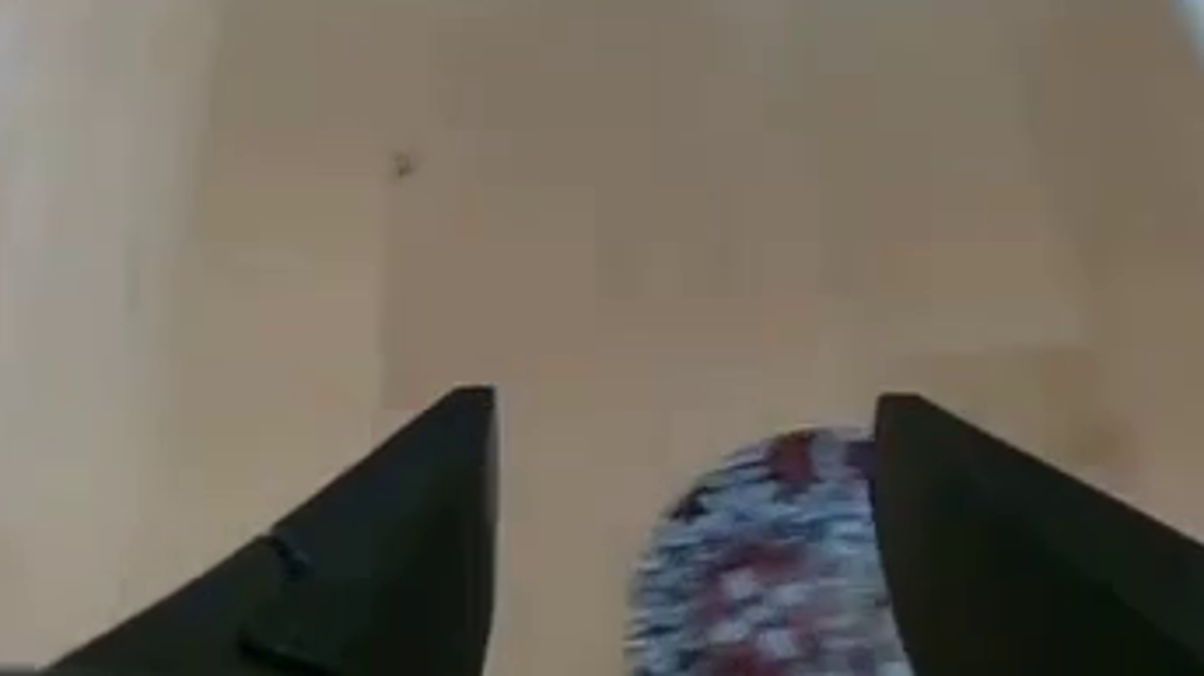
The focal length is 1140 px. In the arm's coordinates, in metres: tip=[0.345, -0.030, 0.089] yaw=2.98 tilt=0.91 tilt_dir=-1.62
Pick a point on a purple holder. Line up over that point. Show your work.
Purple holder: at (789, 642)
Spot straight below the gripper: (721, 609)
Gap right in the image ≈ 0.009 m
Gap up in the image ≈ -0.006 m
Image right, in the arm's axes = (cos(yaw), sin(yaw)) = (cos(2.98), sin(2.98)) = (-0.987, 0.161)
Image up, in the arm's axes = (-sin(yaw), cos(yaw)) = (-0.161, -0.987)
Move = gap right × image right + gap up × image up = 0.009 × (-0.987, 0.161) + (-0.006) × (-0.161, -0.987) = (-0.008, 0.007) m
Goal = tip + move = (0.345, -0.030) + (-0.008, 0.007) = (0.337, -0.023) m
Length of the move = √((-0.008)² + 0.007²) = 0.011 m
Lined up before moving (within 0.02 m)? 0.011 < 0.02, so yes
